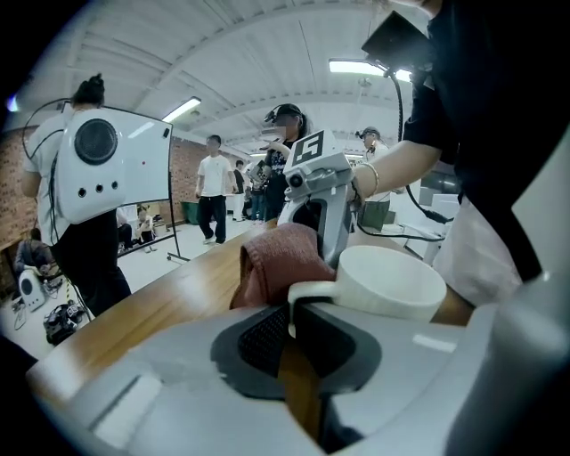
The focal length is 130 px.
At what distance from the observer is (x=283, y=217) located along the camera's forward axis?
0.19 m

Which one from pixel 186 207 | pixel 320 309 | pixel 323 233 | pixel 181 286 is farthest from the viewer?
pixel 186 207

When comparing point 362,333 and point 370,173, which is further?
point 370,173

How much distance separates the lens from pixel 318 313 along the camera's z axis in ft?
0.26

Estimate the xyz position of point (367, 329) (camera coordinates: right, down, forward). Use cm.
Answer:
(4.7, 5.9, 6.3)

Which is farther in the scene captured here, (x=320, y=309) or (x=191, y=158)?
(x=191, y=158)

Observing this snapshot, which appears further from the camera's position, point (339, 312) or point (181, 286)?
point (181, 286)

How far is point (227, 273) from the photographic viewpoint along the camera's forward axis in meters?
0.24

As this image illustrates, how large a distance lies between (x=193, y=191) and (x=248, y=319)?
478.3 centimetres

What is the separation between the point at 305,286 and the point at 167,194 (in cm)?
184.6

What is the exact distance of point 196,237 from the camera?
2512 millimetres

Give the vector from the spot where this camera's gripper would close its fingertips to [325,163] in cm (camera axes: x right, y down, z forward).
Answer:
(3.7, -13.7, 4.2)

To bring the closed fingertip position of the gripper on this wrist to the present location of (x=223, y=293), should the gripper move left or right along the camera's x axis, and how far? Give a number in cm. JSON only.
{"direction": "left", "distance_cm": 11.2}

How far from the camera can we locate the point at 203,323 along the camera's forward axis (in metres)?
0.07

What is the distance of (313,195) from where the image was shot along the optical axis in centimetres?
17.2

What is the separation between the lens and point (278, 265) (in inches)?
3.55

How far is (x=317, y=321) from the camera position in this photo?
0.08 m

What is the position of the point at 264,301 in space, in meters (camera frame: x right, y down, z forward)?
(-0.018, 0.051, 0.090)

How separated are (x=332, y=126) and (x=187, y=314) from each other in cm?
460.2

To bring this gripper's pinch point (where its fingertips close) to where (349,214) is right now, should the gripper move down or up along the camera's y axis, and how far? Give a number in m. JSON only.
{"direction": "up", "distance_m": 0.072}

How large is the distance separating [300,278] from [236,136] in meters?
5.37

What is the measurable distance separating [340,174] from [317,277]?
129 millimetres

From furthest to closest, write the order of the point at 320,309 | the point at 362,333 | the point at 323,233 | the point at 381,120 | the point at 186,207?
the point at 186,207 → the point at 381,120 → the point at 323,233 → the point at 320,309 → the point at 362,333

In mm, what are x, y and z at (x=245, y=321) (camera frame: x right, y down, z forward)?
(-26, 55, 70)

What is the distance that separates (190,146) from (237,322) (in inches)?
195.42

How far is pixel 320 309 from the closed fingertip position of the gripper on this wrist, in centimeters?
2.9

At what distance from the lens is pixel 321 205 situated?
0.16 meters
